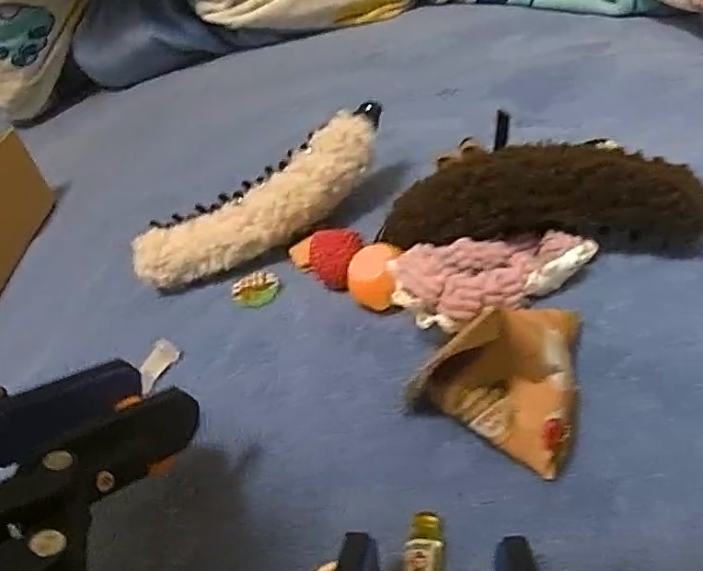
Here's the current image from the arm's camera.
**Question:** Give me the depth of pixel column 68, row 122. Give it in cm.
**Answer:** 66.7 cm.

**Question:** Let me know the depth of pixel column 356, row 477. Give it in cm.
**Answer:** Around 16.2 cm.

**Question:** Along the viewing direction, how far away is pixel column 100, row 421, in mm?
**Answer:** It's roughly 131 mm from the lens.

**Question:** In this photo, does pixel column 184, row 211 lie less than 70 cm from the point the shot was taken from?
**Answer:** Yes

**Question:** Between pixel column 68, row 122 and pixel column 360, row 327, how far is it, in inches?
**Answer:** Close to 25.3 in.

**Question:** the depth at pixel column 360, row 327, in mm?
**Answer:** It's about 211 mm away.

